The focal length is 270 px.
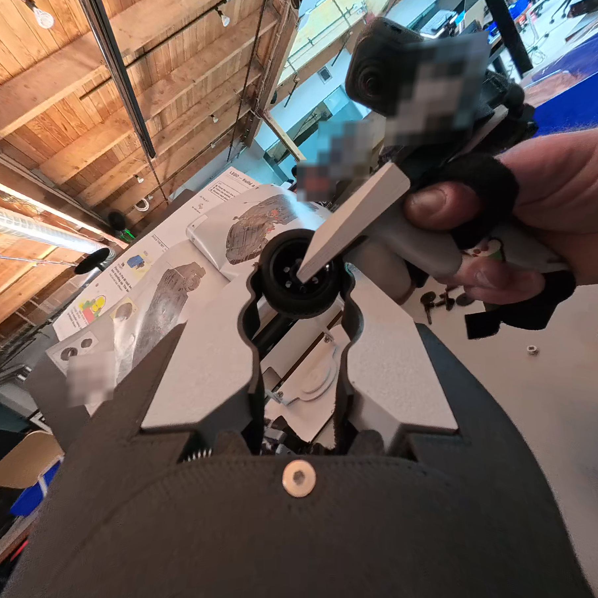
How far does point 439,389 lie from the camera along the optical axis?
7.0cm

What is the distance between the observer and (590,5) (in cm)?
103.3

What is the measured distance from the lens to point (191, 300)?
36.3 centimetres

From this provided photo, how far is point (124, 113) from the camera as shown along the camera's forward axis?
12.526 feet

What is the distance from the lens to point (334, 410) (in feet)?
1.207

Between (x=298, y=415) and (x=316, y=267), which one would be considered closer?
(x=316, y=267)

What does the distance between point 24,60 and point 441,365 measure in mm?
4132

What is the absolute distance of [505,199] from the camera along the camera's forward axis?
0.386 feet

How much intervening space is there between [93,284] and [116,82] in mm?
3633

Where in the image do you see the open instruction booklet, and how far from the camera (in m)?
[255, 231], 0.377 m

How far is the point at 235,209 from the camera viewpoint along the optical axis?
16.68 inches

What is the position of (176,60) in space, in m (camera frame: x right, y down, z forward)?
(-1.808, -3.509, 3.859)

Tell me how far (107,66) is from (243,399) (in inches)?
156.17

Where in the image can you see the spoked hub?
(298,279)

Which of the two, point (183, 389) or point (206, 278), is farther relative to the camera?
point (206, 278)

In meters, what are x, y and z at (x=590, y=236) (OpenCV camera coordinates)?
(0.147, -0.032, 0.133)

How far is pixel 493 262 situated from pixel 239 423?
15.1cm

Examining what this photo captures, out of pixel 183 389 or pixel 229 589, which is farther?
pixel 183 389

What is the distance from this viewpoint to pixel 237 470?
2.01 inches
